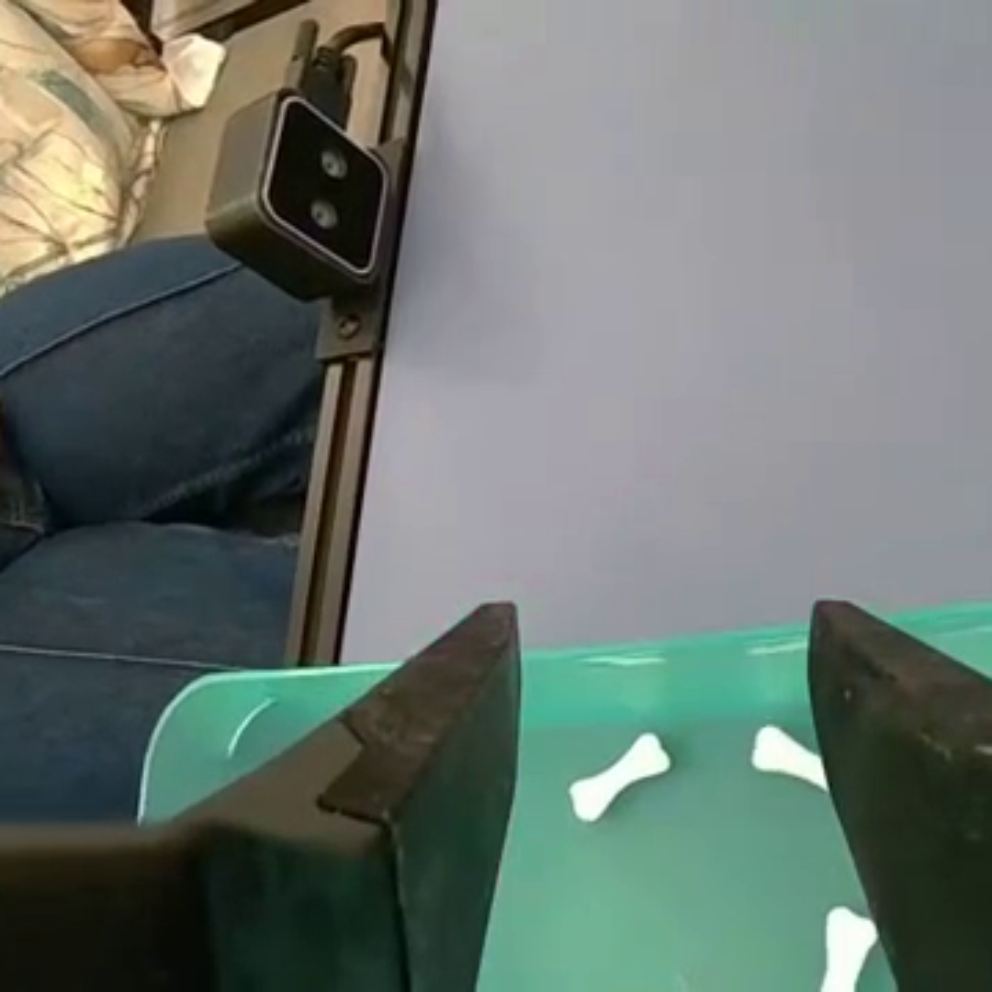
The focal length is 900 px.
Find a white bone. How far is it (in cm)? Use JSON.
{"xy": [640, 761], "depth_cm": 21.0}
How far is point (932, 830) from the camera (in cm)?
7.8
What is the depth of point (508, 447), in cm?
25.7
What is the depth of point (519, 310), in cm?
27.0
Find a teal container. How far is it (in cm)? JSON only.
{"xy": [673, 896], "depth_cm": 19.8}
